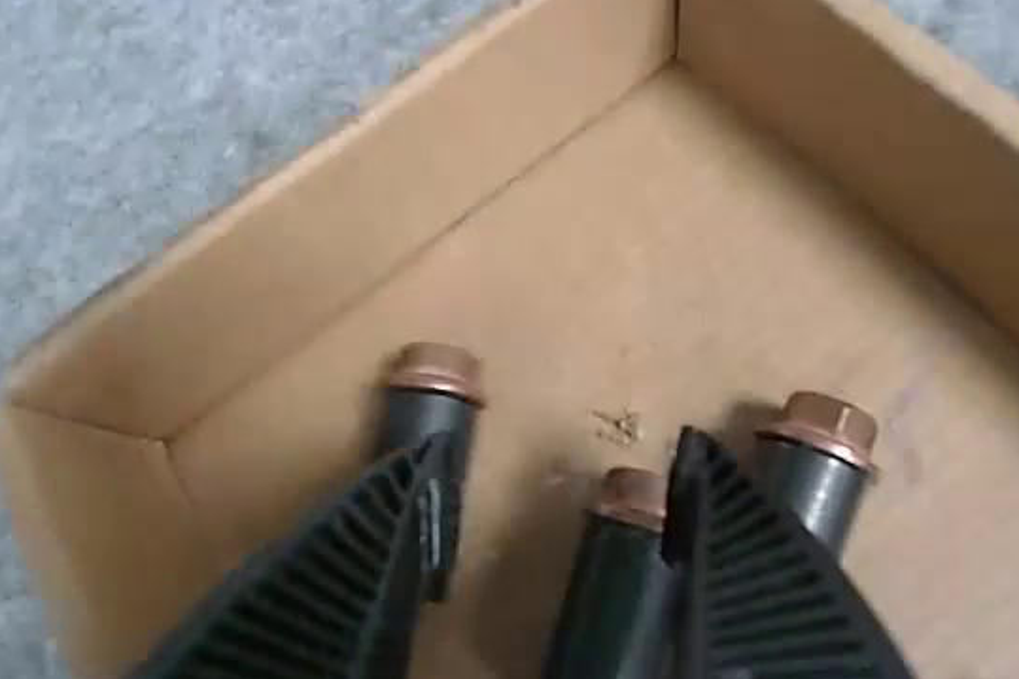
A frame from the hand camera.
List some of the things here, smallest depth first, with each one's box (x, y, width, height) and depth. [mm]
black cylinder with copper cap: [756, 392, 121, 162], 129 mm
black cylinder with copper cap: [374, 342, 112, 259], 143 mm

